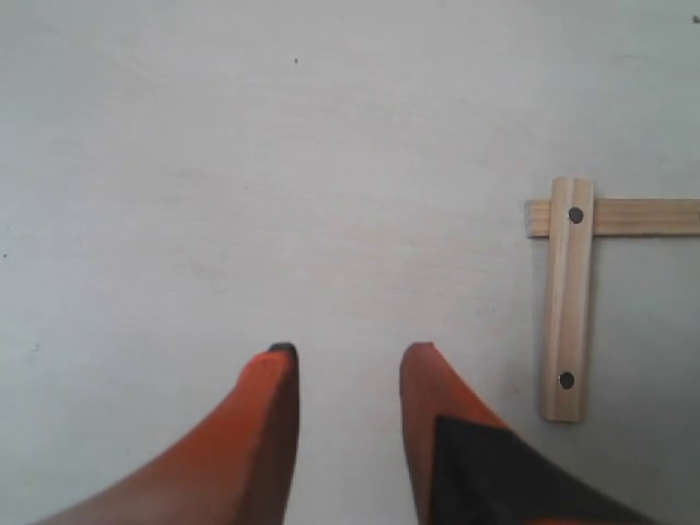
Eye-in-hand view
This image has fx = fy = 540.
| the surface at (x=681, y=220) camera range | 10.5 in |
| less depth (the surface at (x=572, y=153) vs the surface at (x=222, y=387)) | the surface at (x=222, y=387) |
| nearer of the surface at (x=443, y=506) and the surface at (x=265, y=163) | the surface at (x=443, y=506) |
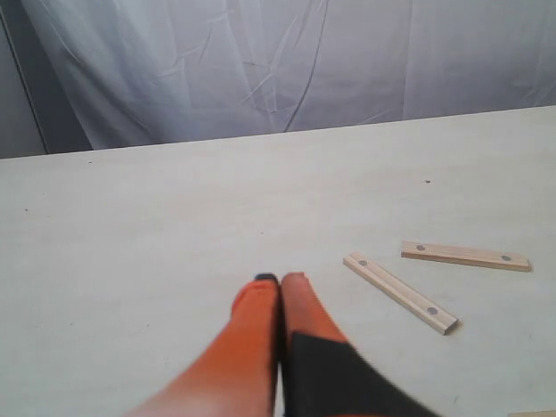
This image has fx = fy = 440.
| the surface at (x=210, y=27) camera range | 29.1 in |
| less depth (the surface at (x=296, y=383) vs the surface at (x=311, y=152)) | the surface at (x=296, y=383) |
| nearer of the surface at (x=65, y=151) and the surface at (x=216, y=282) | the surface at (x=216, y=282) |
